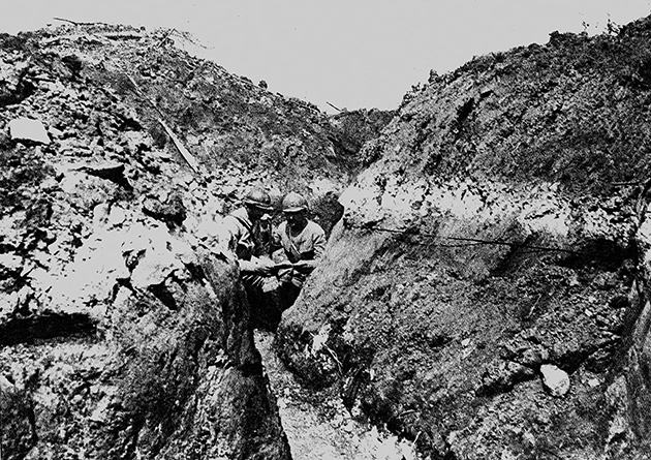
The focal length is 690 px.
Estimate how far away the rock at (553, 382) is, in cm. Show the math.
Edge pixels: (555, 365), (555, 396)
Actual size ≈ 22.5 cm
Size in pixels = 396 - 365 = 31 px
Distance from the camera = focal length · actual size / size in pixels = 690 · 22.5 / 31 = 500.8 cm
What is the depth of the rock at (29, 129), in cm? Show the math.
Edge pixels: (7, 126), (47, 132)
Actual size ≈ 26.3 cm
Size in pixels = √((47 - 7)² + (132 - 126)²) = 40 px
Distance from the camera = focal length · actual size / size in pixels = 690 · 26.3 / 40 = 453.7 cm
